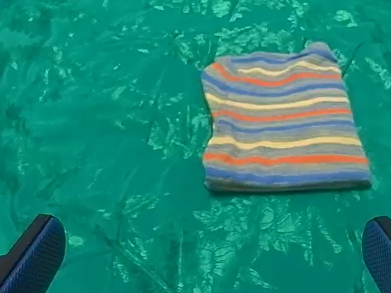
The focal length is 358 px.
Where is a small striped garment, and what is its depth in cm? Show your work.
Position in the image: (282, 121)
Edges: (212, 121), (352, 115)
Apparent size = √((352 - 212)² + (121 - 115)²) = 140 px
Actual size ≈ 17.8 cm
Depth = focal length · actual size / apparent size = 358 · 17.8 / 140 = 45.5 cm
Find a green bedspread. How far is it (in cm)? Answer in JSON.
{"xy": [77, 91], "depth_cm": 54.5}
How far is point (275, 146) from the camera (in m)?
0.404
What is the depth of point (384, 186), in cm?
36.5
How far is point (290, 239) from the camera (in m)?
0.332
